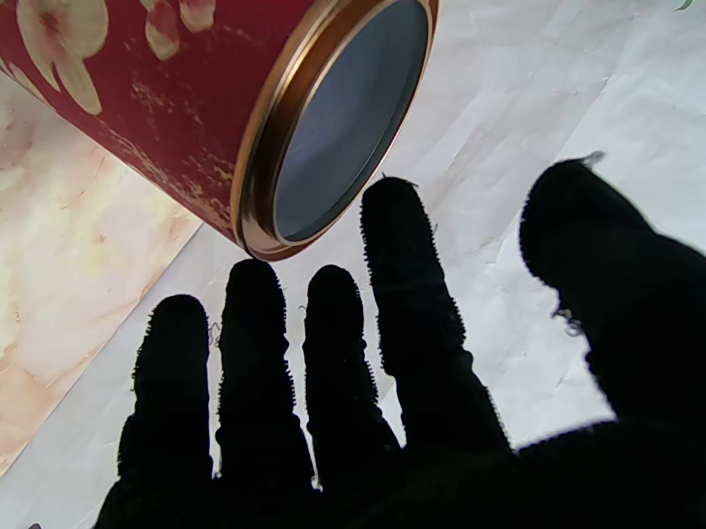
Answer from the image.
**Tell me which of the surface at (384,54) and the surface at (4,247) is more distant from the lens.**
surface at (4,247)

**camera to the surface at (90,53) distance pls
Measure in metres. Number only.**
0.092

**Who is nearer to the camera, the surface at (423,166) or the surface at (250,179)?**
surface at (250,179)

